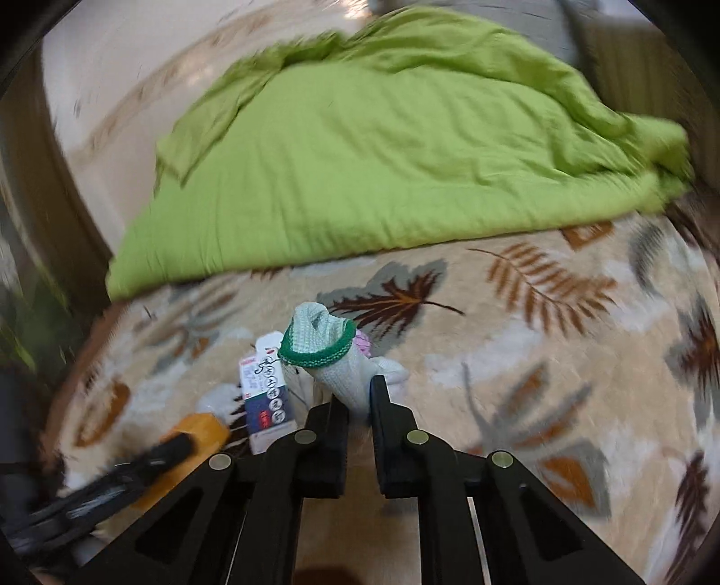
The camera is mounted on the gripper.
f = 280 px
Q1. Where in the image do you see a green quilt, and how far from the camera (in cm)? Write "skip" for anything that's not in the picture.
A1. (383, 149), 34.5 cm

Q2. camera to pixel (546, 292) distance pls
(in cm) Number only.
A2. 22.5

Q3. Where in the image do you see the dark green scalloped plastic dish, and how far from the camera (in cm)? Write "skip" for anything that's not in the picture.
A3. skip

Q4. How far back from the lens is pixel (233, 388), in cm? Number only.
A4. 22.8

